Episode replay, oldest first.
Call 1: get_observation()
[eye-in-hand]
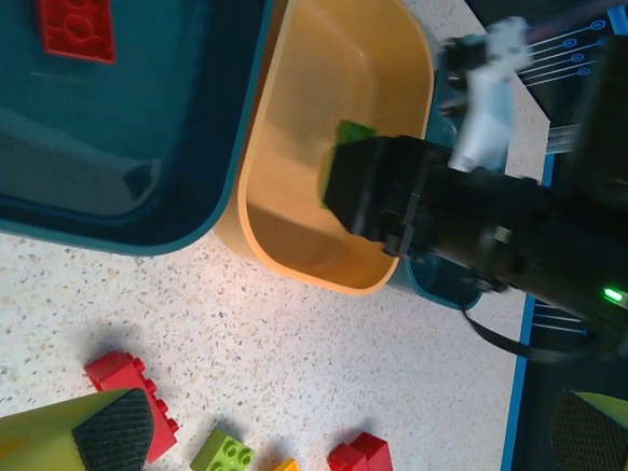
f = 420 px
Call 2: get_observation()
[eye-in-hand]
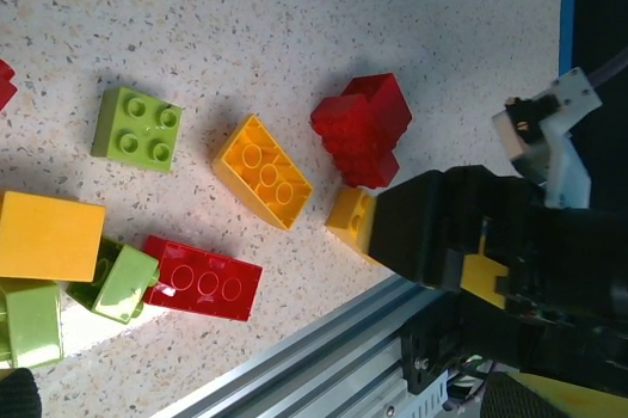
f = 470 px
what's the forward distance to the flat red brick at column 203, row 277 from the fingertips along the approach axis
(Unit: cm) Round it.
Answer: About 13 cm
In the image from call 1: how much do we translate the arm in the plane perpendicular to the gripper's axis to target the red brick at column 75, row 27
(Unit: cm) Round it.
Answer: Left 15 cm / up 8 cm
